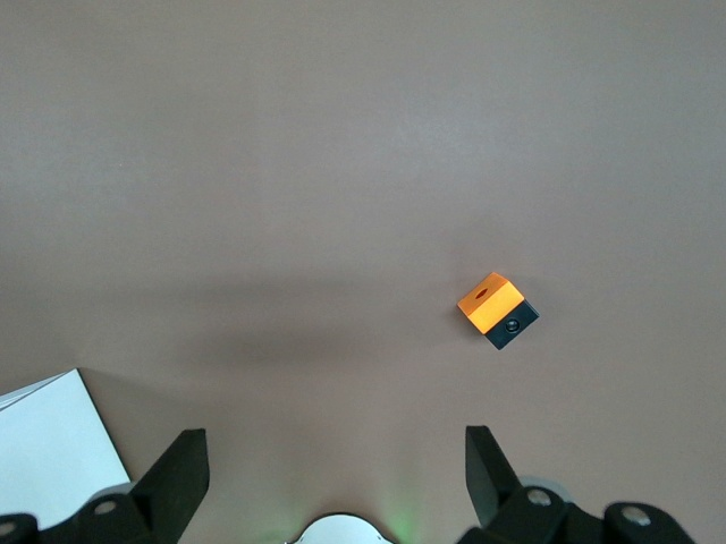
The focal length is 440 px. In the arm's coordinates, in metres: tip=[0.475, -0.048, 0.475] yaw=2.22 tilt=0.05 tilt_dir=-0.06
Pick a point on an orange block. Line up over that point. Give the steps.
Orange block: at (495, 297)
Going straight down, the gripper lands at: (366, 262)
Error right in the image ~ 0.169 m
Error up in the image ~ -0.038 m
Image right, in the arm's axes = (cos(yaw), sin(yaw)) = (cos(2.22), sin(2.22)) = (-0.605, 0.797)
Image up, in the arm's axes = (-sin(yaw), cos(yaw)) = (-0.797, -0.605)
Move = error right * image right + error up * image up = 0.169 * (-0.605, 0.797) + (-0.038) * (-0.797, -0.605) = (-0.072, 0.158) m
Target = tip + move = (0.475, -0.048) + (-0.072, 0.158) = (0.403, 0.110) m
Length of the move = sqrt((-0.072)**2 + 0.158**2) = 0.174 m
Already lined up (within 0.02 m)? 0.174 >= 0.02, so no
